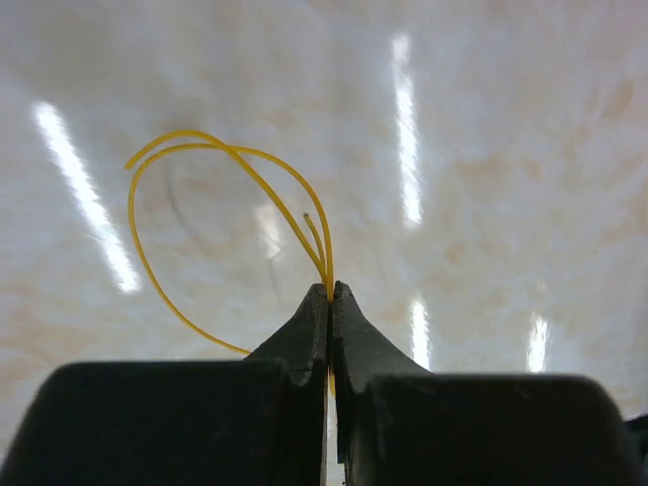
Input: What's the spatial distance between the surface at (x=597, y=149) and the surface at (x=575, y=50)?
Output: around 5.6 cm
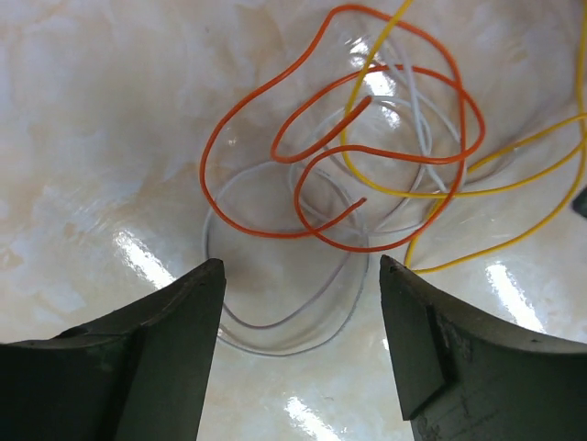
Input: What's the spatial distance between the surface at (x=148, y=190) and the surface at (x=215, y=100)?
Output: around 4.4 cm
